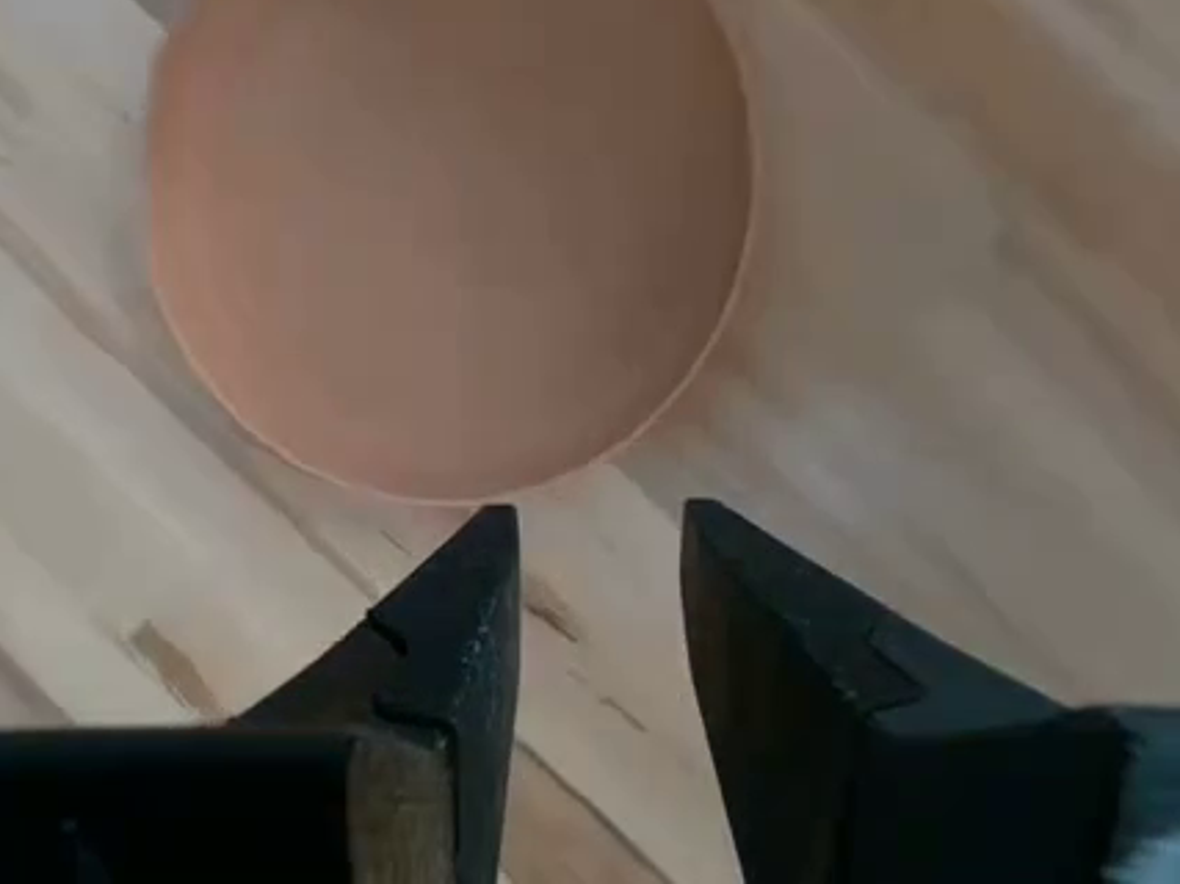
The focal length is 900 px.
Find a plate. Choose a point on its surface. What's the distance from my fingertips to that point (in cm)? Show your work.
Where the fingertips would meet: pixel (605, 539), depth ≈ 10.9 cm
Plate: pixel (446, 180), depth ≈ 27.4 cm
Forward = object depth - fingertip depth = 27.4 - 10.9 = 16.5 cm
Right of the fingertips ≈ -3.2 cm
Down from the fingertips ≈ -8.1 cm
Total distance = sqrt(forward^2 + right^2 + down^2) = sqrt(16.5^2 + (-3.2)^2 + (-8.1)^2) = 18.7 cm
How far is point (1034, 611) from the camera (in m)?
0.255
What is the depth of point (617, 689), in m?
0.287
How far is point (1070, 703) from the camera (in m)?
0.256
